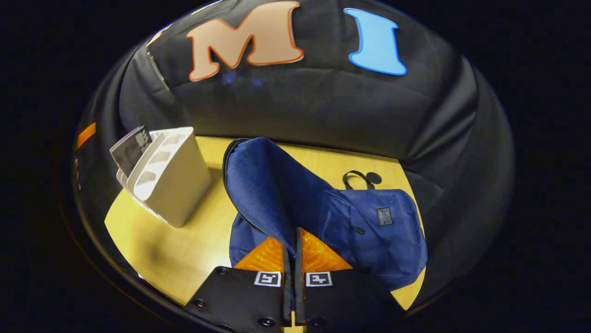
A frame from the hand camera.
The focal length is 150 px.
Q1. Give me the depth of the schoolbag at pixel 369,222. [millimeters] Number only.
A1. 272

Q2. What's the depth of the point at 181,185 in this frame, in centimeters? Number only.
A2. 29.3

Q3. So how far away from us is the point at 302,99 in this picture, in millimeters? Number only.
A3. 356

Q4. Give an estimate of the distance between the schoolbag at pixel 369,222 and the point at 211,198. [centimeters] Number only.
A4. 41.2

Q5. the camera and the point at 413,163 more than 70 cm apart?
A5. nope

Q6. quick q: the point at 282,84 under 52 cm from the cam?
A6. yep

